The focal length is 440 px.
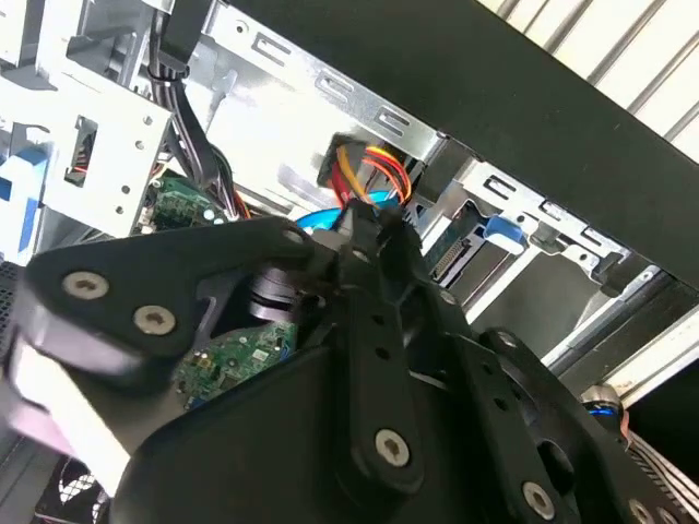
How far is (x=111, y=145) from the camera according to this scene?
0.156 meters

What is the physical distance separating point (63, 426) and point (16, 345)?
0.014 m

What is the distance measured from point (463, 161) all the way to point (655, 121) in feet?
0.839

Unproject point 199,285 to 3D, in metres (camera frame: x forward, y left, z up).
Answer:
(0.083, 0.028, -0.005)

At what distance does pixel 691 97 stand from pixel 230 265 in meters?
0.364

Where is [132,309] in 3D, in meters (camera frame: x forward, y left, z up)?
(0.069, 0.034, -0.008)

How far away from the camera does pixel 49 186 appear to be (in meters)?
0.165

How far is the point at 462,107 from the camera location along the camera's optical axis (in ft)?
0.449

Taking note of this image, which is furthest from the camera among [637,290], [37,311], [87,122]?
[637,290]

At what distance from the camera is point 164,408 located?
6.6cm

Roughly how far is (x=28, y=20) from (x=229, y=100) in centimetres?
17.4

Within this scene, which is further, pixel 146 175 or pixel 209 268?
pixel 146 175

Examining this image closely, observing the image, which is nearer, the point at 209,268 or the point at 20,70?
the point at 209,268

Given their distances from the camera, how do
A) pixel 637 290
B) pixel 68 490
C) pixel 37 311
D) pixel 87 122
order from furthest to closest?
1. pixel 68 490
2. pixel 637 290
3. pixel 87 122
4. pixel 37 311

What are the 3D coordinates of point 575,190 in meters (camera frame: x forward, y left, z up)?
(0.151, -0.080, 0.024)

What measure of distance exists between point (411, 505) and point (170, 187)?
12.15 inches

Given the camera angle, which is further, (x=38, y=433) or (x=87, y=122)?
(x=87, y=122)

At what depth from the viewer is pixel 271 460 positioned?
0.201 ft

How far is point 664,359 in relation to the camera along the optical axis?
43.8 centimetres

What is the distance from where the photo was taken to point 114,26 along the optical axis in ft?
0.504

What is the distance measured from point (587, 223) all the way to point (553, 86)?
0.054 m

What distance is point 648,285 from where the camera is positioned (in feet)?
0.587

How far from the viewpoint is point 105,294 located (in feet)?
0.225
